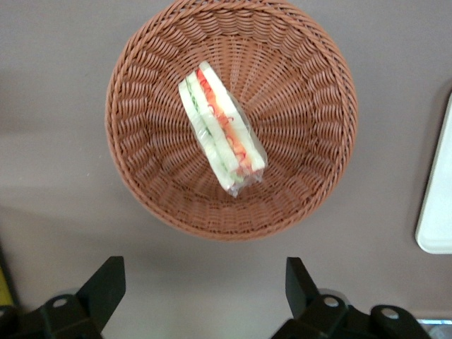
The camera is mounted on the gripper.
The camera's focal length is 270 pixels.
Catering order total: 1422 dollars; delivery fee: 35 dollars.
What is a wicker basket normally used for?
Holding or carrying things
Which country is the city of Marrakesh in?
Marrakesh is in Morocco.
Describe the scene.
A round brown wicker basket sits on a plain grey surface with a clear-wrapped sandwich inside it. Part of a white object with rounded corners shows at the right edge. Two black gripper fingers reach in from the bottom.
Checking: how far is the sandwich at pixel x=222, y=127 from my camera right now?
It's roughly 27.4cm from the lens.
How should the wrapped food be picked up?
Grip it gently by its sides so the soft bread and filling aren't squashed.
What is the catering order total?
The catering order total is 1422 dollars.
